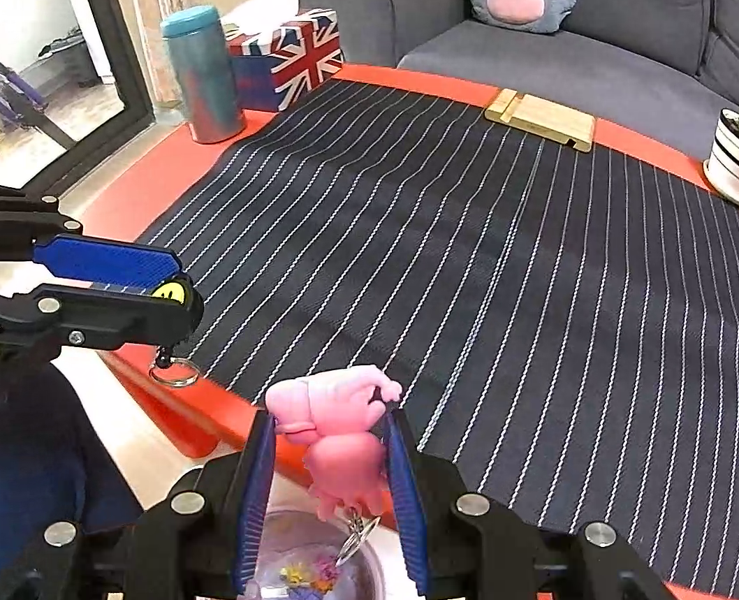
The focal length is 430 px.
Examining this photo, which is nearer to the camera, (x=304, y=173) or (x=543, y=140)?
(x=304, y=173)

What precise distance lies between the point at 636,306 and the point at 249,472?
12.11 inches

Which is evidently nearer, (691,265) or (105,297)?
(105,297)

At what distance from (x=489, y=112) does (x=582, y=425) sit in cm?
36.4

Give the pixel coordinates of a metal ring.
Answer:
(358,528)

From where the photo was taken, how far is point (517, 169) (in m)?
0.39

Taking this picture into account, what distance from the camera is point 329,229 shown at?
345 millimetres

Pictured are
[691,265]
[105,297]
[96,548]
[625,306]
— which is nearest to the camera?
[96,548]

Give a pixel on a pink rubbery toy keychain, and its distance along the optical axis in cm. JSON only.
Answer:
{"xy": [341, 424], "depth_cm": 11.5}

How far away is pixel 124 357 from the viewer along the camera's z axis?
10.72 inches

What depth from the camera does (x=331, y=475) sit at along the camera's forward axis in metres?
0.11

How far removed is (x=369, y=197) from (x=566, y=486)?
0.886 ft

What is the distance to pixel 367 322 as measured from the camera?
0.28 m

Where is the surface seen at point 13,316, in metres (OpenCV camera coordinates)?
(-0.096, 0.003, 0.087)

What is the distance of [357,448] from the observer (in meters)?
0.11

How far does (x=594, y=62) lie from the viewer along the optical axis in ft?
2.36

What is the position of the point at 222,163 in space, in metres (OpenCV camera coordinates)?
(-0.150, -0.145, 0.415)

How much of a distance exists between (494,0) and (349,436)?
105.8 cm

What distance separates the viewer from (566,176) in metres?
0.39
